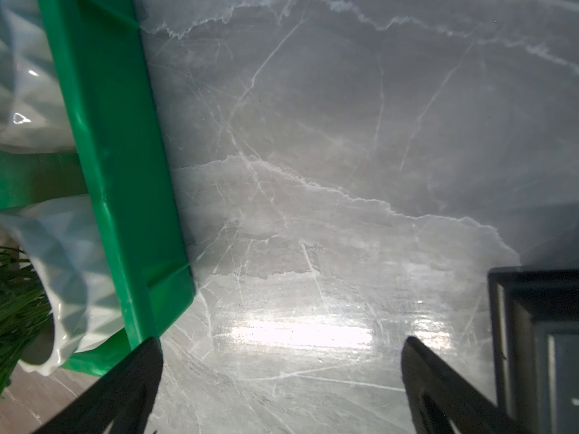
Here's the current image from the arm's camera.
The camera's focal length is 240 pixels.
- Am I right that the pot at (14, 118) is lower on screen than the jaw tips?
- No.
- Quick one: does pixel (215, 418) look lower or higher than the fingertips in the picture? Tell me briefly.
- In the picture, pixel (215, 418) appears lower than the fingertips.
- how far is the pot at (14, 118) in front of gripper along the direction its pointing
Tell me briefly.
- About 2.4 inches along the axis.
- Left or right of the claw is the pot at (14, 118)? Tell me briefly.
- Left!
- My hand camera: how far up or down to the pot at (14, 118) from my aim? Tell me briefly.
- Roughly 2.9 inches up.
